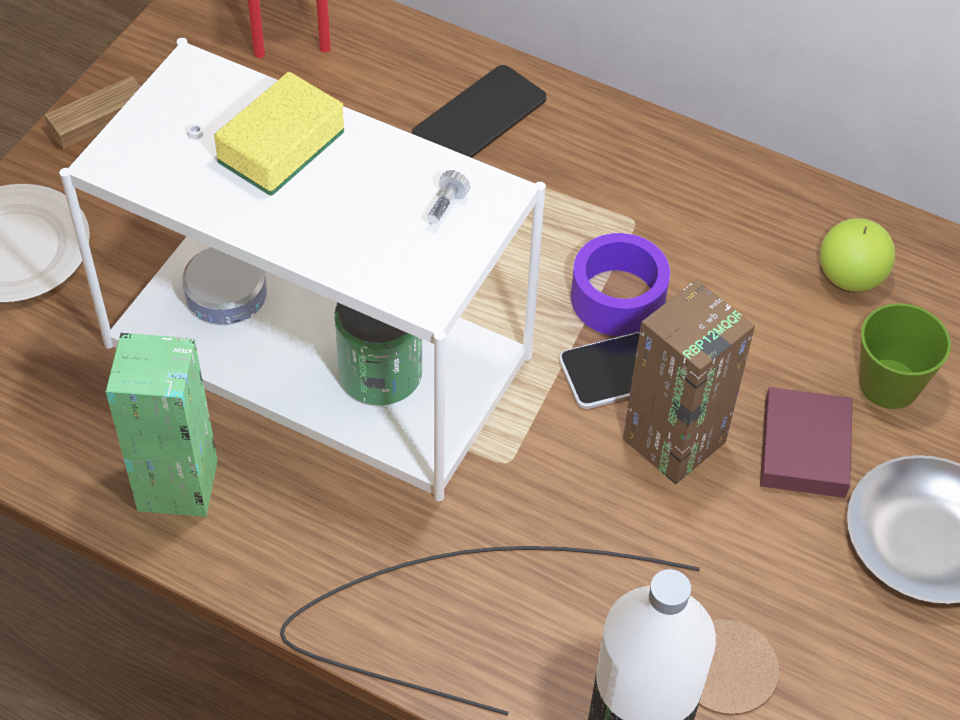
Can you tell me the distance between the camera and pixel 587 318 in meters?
1.826

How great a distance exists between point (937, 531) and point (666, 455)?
10.73 inches

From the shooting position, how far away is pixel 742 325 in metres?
1.593

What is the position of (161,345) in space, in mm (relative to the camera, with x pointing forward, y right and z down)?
(1555, -284, -13)

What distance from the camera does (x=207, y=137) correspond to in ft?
5.314

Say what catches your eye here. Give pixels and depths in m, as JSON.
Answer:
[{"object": "cup", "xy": [900, 350], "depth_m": 1.801}, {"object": "can", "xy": [223, 287], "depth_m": 1.788}]

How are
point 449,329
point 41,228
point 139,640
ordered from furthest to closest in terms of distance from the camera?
1. point 139,640
2. point 41,228
3. point 449,329

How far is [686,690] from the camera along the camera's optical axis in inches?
53.57

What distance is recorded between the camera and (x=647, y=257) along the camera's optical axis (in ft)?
6.037

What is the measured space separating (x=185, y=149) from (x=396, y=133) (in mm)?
196

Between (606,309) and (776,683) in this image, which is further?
(606,309)

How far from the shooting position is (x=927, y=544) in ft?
5.529

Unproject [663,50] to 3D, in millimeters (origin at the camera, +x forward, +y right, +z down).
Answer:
(2151, 226, -382)

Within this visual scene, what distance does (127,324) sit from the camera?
1802 mm

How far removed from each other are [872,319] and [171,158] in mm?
712

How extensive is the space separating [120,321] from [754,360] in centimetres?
65.9

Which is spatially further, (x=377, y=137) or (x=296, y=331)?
(x=296, y=331)

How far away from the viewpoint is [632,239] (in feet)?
6.046
